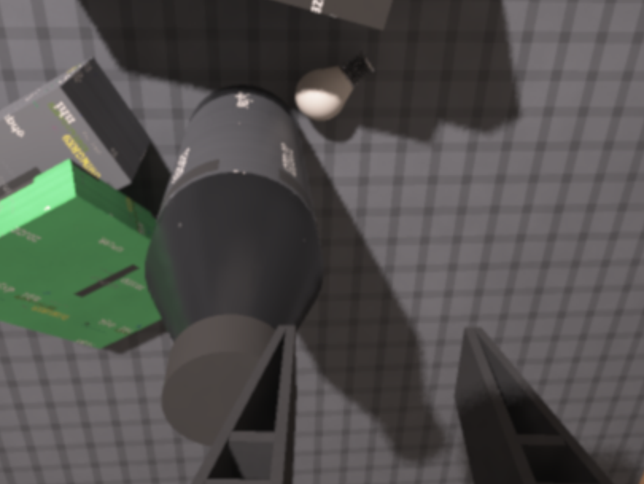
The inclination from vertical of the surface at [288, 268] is 23°.
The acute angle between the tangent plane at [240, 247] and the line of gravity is 23°.
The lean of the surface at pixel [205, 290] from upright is 23°.
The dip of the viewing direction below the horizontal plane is 59°.
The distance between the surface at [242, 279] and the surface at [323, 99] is 5 inches.
